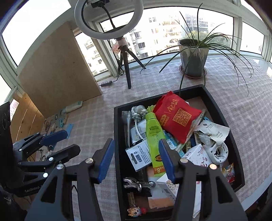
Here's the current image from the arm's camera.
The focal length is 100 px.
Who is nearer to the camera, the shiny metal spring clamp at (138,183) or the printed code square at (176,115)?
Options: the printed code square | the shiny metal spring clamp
the shiny metal spring clamp
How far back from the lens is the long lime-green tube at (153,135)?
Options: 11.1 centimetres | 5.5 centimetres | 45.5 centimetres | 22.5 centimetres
22.5 centimetres
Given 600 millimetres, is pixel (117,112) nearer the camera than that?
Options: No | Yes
Yes
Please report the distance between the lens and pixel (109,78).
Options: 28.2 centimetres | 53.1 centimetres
53.1 centimetres
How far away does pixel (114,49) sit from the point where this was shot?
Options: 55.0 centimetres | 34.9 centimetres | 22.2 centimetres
34.9 centimetres
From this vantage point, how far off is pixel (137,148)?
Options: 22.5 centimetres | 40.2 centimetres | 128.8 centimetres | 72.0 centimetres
22.5 centimetres
